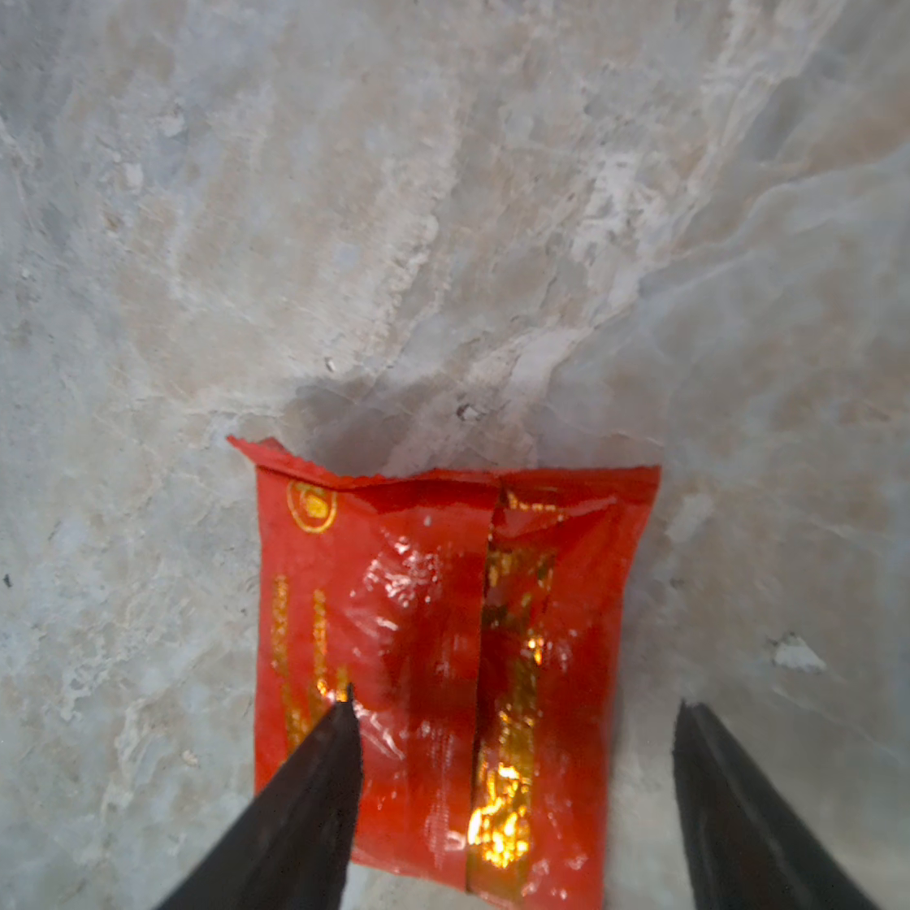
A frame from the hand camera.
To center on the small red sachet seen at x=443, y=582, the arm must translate left.
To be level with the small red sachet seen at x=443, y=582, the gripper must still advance 0.4 inches.
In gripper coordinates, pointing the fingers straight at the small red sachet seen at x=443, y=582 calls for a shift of 0.5 inches left and 0.9 inches up.
